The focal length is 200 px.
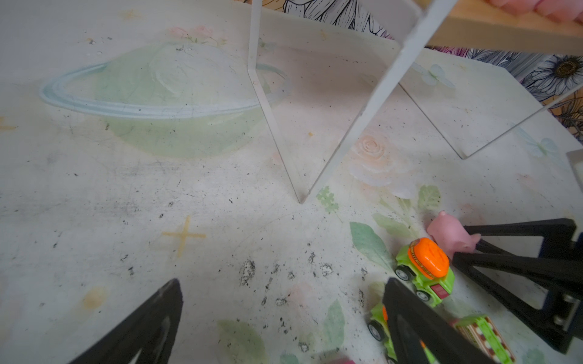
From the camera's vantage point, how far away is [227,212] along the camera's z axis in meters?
0.188

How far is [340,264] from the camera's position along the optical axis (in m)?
0.189

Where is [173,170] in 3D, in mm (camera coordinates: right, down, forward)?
(-106, -4, 195)

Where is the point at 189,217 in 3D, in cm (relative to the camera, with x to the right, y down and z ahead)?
(-8.2, 3.4, 17.8)

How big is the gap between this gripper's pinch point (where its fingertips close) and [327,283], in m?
0.100

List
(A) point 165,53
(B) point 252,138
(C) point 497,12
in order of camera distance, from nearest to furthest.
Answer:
(C) point 497,12 < (B) point 252,138 < (A) point 165,53

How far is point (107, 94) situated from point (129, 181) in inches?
4.28

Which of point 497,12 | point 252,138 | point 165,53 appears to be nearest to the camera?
point 497,12

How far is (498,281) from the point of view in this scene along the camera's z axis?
0.222m

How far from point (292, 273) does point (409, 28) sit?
0.551 ft

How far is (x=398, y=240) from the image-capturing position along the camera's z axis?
0.711ft

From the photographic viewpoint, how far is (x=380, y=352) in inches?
6.38

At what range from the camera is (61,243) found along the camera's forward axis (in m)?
0.148

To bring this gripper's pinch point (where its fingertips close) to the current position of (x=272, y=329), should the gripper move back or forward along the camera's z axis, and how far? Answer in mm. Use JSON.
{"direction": "forward", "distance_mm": 58}

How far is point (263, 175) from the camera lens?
8.52 inches

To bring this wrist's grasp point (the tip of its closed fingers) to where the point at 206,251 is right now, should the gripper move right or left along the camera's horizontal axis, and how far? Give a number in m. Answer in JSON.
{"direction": "left", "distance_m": 0.063}

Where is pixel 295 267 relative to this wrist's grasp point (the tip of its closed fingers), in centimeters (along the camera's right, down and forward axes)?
(1.1, 2.4, 8.4)

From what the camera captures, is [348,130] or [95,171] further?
[95,171]

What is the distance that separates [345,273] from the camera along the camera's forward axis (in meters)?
0.186

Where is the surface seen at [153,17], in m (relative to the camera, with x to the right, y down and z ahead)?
(-0.196, -0.222, 0.308)

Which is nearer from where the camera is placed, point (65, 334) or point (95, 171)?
point (65, 334)

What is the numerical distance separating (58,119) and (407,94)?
48.8cm

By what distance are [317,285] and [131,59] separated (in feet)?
1.056

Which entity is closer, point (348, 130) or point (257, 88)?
point (348, 130)

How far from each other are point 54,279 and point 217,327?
0.113 meters

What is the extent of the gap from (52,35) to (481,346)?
513 mm

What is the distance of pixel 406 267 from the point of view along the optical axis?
189mm
